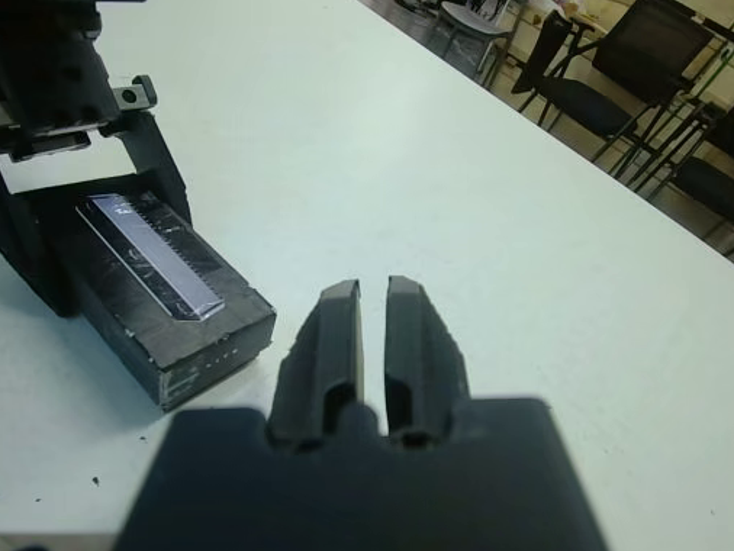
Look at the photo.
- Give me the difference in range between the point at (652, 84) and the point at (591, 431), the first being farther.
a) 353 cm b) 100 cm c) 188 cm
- c
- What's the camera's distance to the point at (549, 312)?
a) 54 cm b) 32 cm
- b
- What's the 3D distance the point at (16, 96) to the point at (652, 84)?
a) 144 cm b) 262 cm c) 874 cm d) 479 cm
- b
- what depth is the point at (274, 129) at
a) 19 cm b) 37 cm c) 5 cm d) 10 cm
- b
